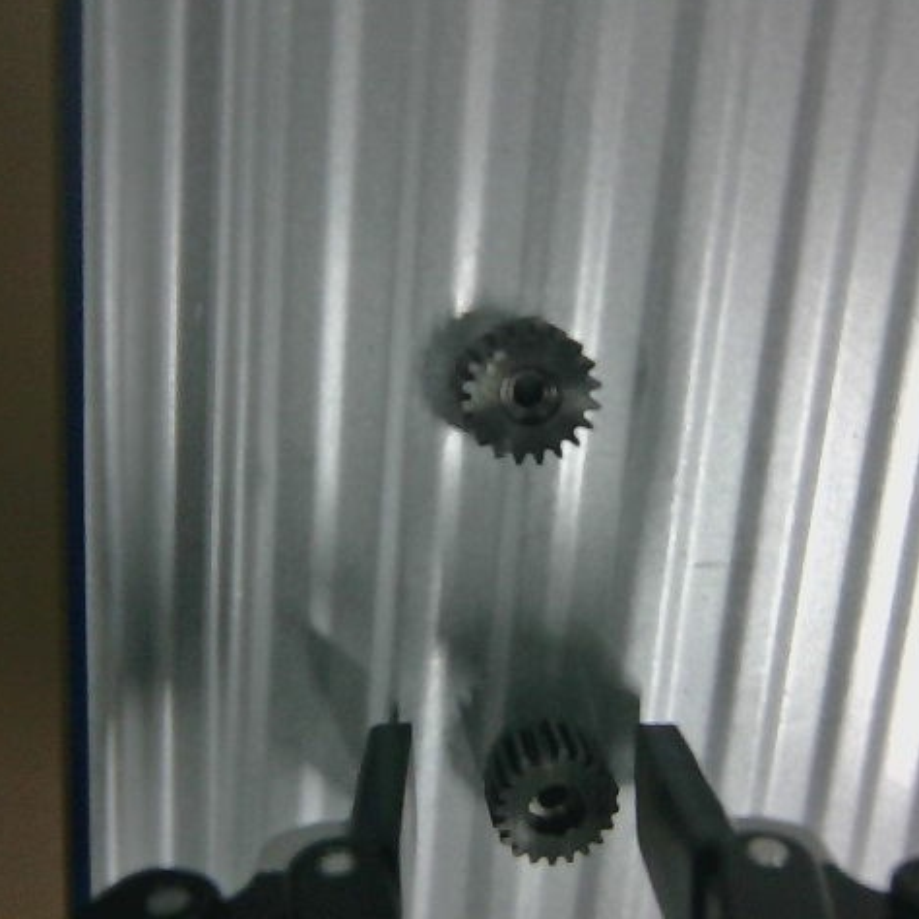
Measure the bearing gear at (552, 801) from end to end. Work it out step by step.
Real size ≈ 2.3 cm
Edges: (513, 731), (581, 853)
Size in pixels = √((581 - 513)² + (853 - 731)²) = 140 px
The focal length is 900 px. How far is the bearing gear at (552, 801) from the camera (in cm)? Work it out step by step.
Depth = focal length × real size / size in pixels = 900 × 2.3 / 140 = 14.8 cm
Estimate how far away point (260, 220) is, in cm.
14.1
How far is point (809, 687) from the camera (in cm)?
16.3
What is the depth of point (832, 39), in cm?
14.1
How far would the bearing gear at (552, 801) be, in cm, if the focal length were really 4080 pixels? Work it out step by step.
Depth = focal length × real size / size in pixels = 4080 × 2.3 / 140 = 67.0 cm
